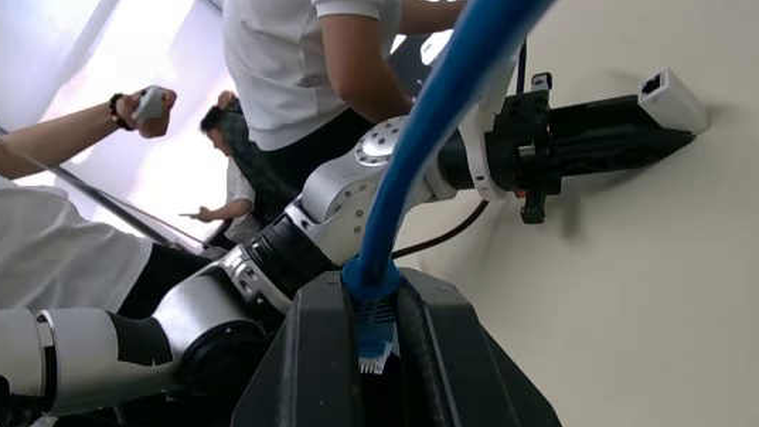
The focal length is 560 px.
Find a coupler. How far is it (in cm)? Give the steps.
Location: (674, 104)
Endpoints: (647, 79), (700, 132)
Span in the image = sqrt((700 - 647)^2 + (132 - 79)^2) = 75 px
Actual span: about 4.1 cm
Distance = focal length * actual span / span in the image = 560 * 4.1 / 75 = 30.6 cm
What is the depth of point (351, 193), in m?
0.356
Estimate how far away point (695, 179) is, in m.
0.282
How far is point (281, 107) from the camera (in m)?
0.925
